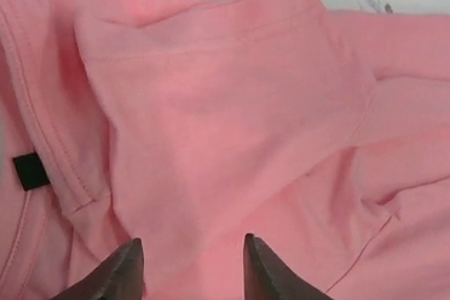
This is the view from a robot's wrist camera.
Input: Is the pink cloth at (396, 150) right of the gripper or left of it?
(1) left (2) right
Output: 2
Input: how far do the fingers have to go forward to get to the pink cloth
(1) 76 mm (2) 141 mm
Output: 2
